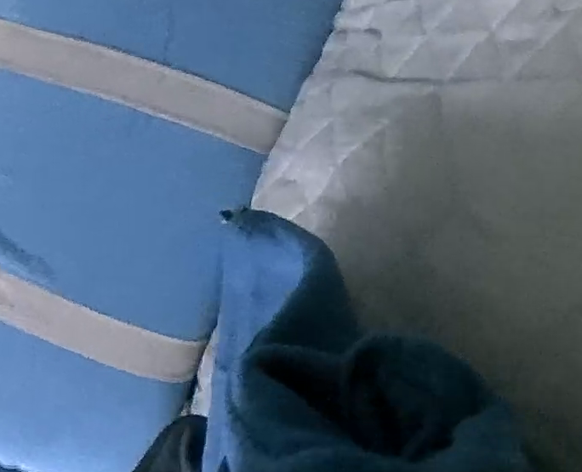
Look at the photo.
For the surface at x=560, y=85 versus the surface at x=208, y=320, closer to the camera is the surface at x=560, y=85.
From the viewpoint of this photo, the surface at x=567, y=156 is 22.4 centimetres away.
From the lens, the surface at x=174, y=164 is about 52.2 centimetres away.
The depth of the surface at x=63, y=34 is 50.5 centimetres.
